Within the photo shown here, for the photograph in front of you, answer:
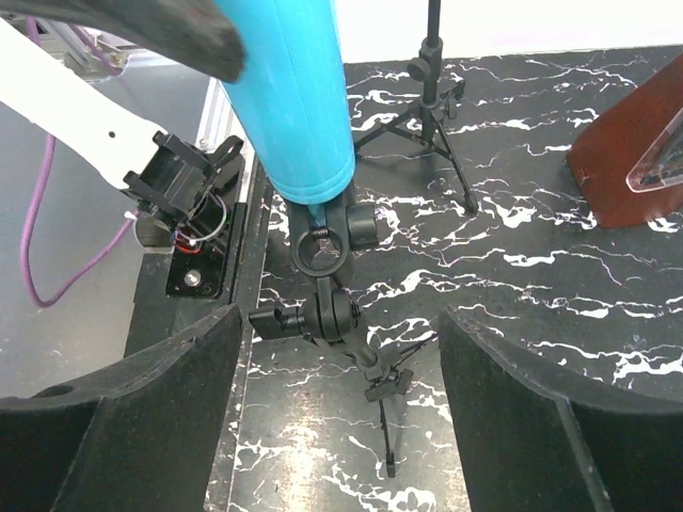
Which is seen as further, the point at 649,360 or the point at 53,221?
the point at 53,221

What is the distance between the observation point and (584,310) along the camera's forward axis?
42.9cm

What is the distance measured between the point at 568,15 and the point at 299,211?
602 mm

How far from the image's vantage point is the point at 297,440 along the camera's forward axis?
42.9 centimetres

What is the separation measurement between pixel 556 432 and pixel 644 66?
62.4 centimetres

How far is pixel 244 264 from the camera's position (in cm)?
51.2

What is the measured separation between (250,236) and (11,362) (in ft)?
1.09

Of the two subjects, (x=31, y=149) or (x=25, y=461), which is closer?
(x=25, y=461)

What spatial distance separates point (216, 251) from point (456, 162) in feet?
0.99

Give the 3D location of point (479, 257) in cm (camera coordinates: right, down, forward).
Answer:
(15.3, -0.3, 46.5)

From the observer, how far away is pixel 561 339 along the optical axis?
0.42 meters

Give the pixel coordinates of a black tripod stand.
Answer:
(331,309)

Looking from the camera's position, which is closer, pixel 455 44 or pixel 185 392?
pixel 185 392

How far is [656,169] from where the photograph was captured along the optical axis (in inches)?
15.17

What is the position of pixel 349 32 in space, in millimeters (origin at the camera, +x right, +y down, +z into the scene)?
(11, -326, 594)

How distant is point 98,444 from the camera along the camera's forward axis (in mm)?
64

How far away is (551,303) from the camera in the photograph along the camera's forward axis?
1.430 ft

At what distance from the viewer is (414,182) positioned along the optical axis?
0.51 metres
